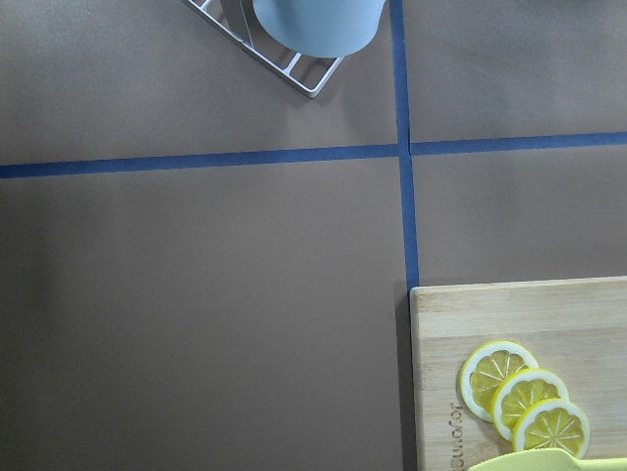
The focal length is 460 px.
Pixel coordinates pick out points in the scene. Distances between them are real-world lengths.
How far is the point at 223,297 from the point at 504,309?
21.0 cm

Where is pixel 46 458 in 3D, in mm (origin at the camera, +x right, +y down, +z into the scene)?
(-200, 167, 342)

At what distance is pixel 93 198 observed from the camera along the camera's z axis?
0.349 metres

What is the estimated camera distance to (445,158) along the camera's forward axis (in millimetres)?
356

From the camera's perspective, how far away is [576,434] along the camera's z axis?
13.12 inches

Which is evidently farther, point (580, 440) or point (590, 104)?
point (590, 104)

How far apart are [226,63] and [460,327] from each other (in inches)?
10.45

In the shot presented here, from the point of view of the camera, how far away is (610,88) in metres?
0.361

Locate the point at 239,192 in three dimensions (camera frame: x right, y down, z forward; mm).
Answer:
(-57, -32, 352)

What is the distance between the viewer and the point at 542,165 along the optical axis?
1.174 ft

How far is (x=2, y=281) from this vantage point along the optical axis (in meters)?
0.346

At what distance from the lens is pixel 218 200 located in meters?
0.352

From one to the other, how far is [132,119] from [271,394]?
23.4 cm

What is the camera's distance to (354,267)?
35.2cm

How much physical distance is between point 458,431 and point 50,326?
314mm

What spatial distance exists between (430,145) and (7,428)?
1.264ft

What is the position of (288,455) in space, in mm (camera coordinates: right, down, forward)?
(-19, 166, 347)

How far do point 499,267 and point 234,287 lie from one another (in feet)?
0.669

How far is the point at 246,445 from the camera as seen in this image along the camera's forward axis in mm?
346
